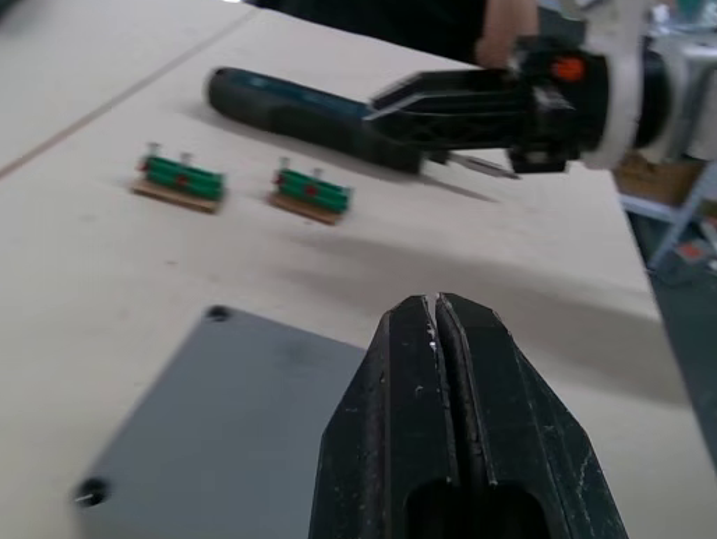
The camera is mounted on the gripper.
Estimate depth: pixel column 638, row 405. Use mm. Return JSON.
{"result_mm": 262}
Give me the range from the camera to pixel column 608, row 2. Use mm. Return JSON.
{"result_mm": 244}
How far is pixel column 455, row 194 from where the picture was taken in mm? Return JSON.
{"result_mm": 382}
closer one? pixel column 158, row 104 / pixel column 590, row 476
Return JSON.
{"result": "pixel column 590, row 476"}
